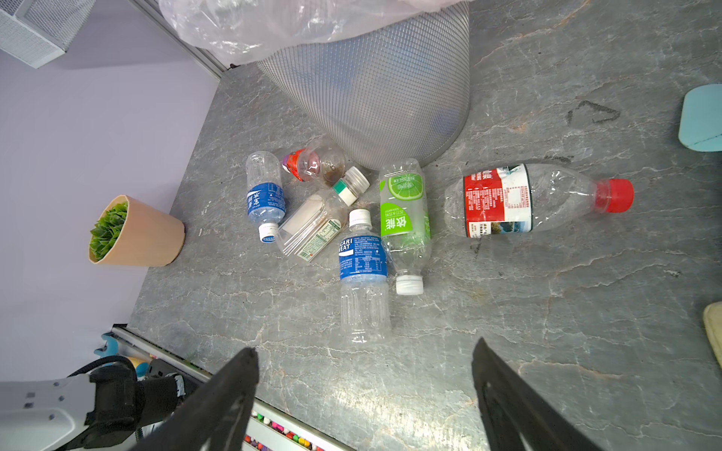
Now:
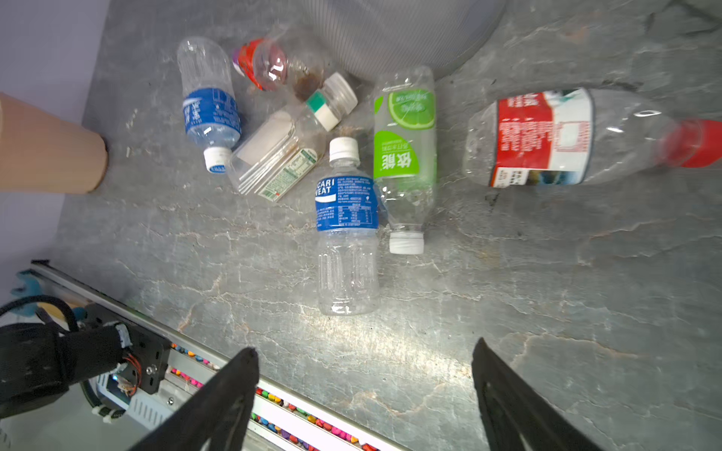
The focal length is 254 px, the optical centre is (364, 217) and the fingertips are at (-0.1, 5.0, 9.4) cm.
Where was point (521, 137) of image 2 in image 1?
[481, 200]
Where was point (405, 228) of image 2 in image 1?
[407, 273]
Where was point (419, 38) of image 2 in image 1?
[405, 143]
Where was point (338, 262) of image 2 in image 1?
[356, 301]
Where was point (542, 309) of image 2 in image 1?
[528, 338]
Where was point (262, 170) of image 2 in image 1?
[300, 237]
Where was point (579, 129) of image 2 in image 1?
[521, 192]
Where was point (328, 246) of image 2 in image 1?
[348, 288]
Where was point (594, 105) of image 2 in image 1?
[528, 175]
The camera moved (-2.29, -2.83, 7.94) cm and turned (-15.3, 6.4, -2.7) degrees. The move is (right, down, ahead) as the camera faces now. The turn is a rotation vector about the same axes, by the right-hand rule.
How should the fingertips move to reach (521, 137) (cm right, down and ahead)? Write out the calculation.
Match in image 1: (481, 200)
Lens distortion: small
Without the rotation = (481, 200) rotated by (15.3, -6.4, 2.7) degrees = (455, 136)
Disparity in x = 455 - 521 = -66 px
Pixels from centre = 455 - 364 = 91 px
Depth = (focal length · move right - pixels from centre · move ahead) / disparity = (254 · (-2.29) - 91 · 7.94) / (-66) = (-581.66 - 722.54) / (-66) = -1304.2 / (-66) = 19.8 cm
Right of the camera ≈ 12.2 cm
Down from the camera ≈ -5.8 cm
From the fingertips = (right, down, depth) - fingertips = (12.2, -5.8, 19.8) - (-0.1, 5.0, 9.4) = (12.3, -10.8, 10.4) cm
Between the fingers? no
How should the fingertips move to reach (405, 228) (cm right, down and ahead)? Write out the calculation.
Match in image 1: (407, 273)
Lens distortion: small
Without the rotation = (407, 273) rotated by (15.3, -6.4, 2.7) degrees = (376, 205)
Disparity in x = 376 - 405 = -29 px
Pixels from centre = 376 - 364 = 12 px
Depth = (focal length · move right - pixels from centre · move ahead) / disparity = (254 · (-2.29) - 12 · 7.94) / (-29) = (-581.66 - 95.28) / (-29) = -676.94 / (-29) = 23.3 cm
Right of the camera = (x - centre x) · depth / focal length = (405 - 364) · 23.3 / 254 = 3.8 cm
Down from the camera = (y - centre y) · depth / focal length = (228 - 217) · 23.3 / 254 = 1.0 cm
From the fingertips = (right, down, depth) - fingertips = (3.8, 1.0, 23.3) - (-0.1, 5.0, 9.4) = (3.9, -4.0, 13.9) cm
Between the fingers? no
